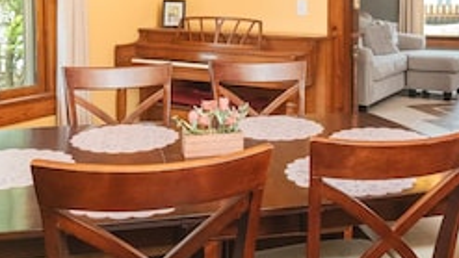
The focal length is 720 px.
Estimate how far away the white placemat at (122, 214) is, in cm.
154.2
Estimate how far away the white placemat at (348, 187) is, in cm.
176.8
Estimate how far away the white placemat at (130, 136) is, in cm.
232.0
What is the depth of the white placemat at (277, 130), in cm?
254.1
